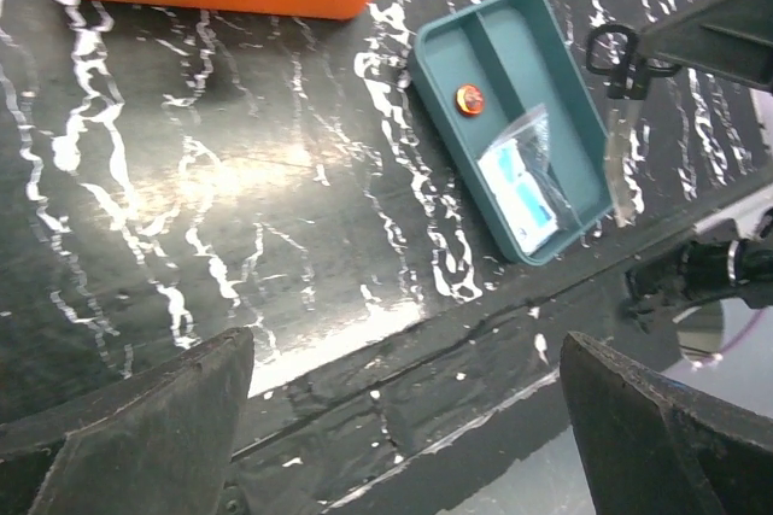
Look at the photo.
Moving the scissors which way, left or right, would make it more off-centre in the picture? right
To keep a napkin apart from the scissors, which side of the photo, right or left, should it be placed on? left
